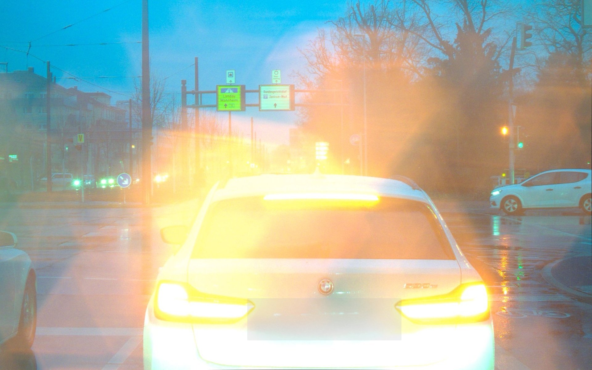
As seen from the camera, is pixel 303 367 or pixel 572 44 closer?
pixel 303 367

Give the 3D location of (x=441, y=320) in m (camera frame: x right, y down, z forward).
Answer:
(0.68, 0.64, 4.89)

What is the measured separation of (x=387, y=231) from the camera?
4.95m

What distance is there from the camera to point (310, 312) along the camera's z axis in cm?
483

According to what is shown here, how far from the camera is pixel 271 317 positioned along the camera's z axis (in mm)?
4912

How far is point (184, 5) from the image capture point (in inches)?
2691

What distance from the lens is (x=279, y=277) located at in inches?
192

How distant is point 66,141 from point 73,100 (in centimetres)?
191

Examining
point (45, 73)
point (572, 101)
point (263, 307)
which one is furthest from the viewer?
point (45, 73)

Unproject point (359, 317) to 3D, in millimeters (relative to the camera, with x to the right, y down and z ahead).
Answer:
(302, 623, 4862)

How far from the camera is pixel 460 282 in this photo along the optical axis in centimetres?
491

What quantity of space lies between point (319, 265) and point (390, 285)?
0.34m

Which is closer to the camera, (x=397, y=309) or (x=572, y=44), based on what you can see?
(x=397, y=309)

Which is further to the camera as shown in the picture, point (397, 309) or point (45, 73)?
point (45, 73)

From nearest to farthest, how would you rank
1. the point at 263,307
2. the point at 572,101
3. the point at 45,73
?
the point at 263,307 → the point at 572,101 → the point at 45,73

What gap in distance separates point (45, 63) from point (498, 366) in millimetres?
45449

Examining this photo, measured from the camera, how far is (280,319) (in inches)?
191

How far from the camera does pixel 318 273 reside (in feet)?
16.0

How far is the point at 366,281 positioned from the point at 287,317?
400mm

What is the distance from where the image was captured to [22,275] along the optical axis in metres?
8.30

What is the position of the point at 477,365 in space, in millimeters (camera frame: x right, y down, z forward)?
(845, 841, 4868)

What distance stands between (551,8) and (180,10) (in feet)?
176

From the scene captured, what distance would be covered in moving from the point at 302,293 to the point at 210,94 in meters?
64.9
